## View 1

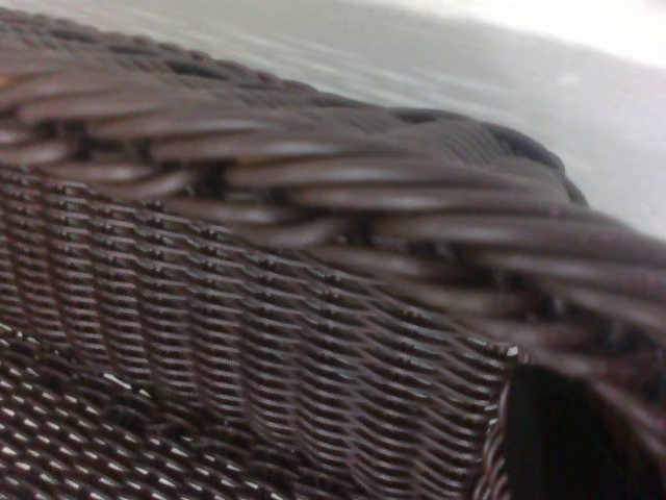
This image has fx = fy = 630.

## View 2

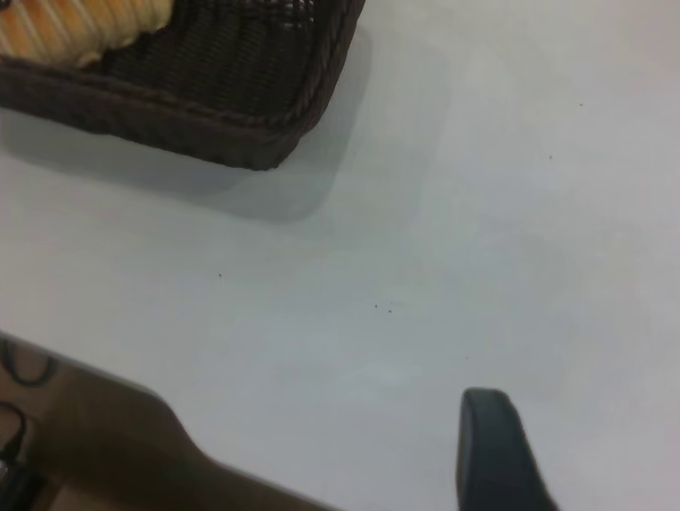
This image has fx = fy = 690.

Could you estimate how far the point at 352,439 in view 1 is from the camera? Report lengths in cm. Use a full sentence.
Relative to the camera, the point at 352,439 in view 1 sits at a depth of 21.7 centimeters.
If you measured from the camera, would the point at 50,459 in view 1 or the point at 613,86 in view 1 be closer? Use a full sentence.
Weighing the point at 50,459 in view 1 against the point at 613,86 in view 1 for camera distance, the nearer is the point at 613,86 in view 1.
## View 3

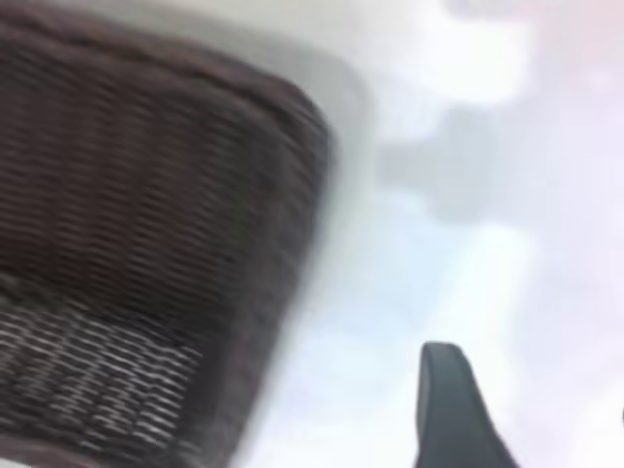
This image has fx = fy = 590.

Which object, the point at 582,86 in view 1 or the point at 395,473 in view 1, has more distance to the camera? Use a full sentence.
Between the point at 582,86 in view 1 and the point at 395,473 in view 1, the greater distance from the camera belongs to the point at 395,473 in view 1.
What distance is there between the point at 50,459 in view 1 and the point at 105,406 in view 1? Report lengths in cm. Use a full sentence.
A string stretched from the point at 50,459 in view 1 to the point at 105,406 in view 1 would measure 2.6 centimeters.
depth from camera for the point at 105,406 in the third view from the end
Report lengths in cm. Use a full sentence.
Looking through the camera, the point at 105,406 in the third view from the end is about 24.3 centimeters away.
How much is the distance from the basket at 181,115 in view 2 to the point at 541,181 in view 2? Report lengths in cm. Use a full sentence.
The segment joining the basket at 181,115 in view 2 and the point at 541,181 in view 2 has a length of 26.3 centimeters.
